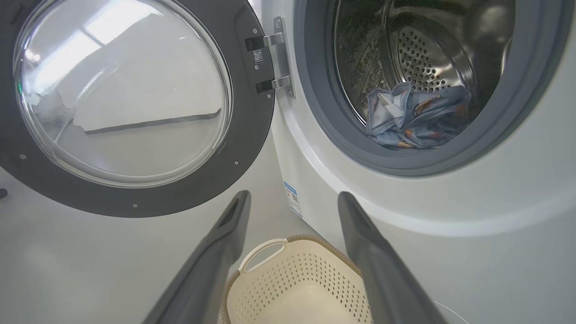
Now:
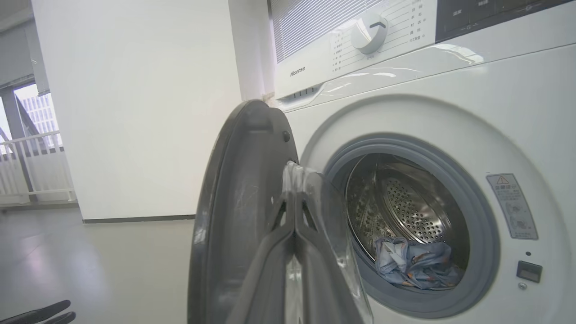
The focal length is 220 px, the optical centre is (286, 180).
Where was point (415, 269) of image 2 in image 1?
[416, 126]
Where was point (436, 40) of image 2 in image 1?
out of view
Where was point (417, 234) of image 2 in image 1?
hidden
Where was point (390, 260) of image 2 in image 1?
[386, 116]
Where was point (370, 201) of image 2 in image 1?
[375, 65]
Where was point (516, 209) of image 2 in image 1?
out of view
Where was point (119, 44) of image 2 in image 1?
out of view
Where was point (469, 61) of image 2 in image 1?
out of view
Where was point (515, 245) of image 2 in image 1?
out of view
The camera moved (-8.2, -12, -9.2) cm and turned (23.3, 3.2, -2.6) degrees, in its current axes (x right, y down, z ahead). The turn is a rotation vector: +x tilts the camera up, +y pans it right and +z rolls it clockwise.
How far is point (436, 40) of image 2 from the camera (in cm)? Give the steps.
Match in image 1: out of view, so can't triangulate
Estimated depth ~ 27.3 cm
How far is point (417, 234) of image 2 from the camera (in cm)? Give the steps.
Match in image 1: hidden, so can't triangulate
Estimated depth ~ 71.3 cm
